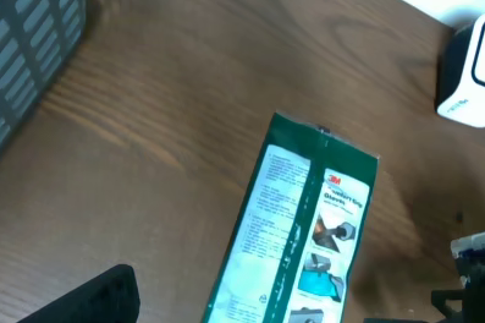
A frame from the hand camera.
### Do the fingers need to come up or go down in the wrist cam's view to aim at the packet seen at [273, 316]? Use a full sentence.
From the wrist cam's viewpoint, getting the tool on the packet means going down.

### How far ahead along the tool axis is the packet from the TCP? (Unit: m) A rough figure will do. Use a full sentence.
In the pointing direction, the distance still to close between the jaws and the packet is 0.20m.

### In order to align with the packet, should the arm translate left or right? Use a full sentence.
The side of the gripper that the packet is on is the left.

